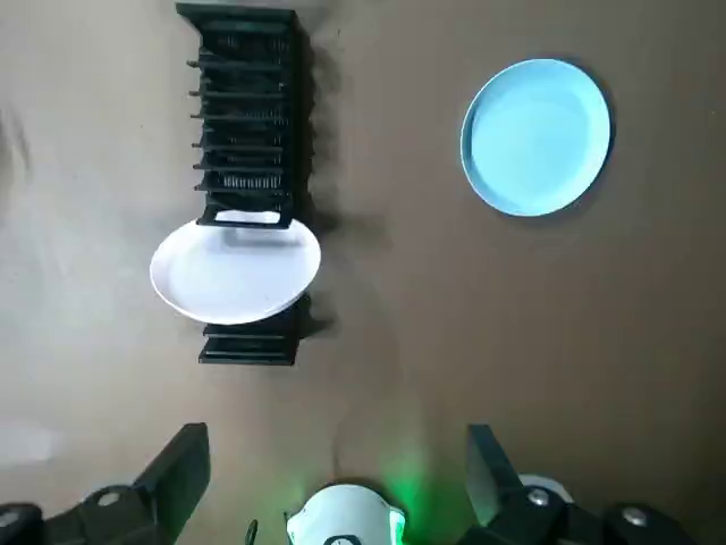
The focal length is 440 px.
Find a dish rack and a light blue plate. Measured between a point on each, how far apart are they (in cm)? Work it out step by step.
Dish rack: at (253, 108), depth ≈ 50.3 cm
Light blue plate: at (535, 131), depth ≈ 54.6 cm
Difference in the image plane ≈ 34.2 cm
Depth difference = 54.6 − 50.3 = 4.3 cm
Straight-line distance = √(difference in the image plane² + depth difference²) = √(34.2² + 4.3²) = 34.5 cm
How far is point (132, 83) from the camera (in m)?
0.525
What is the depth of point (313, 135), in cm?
54.7
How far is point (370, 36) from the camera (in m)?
0.517
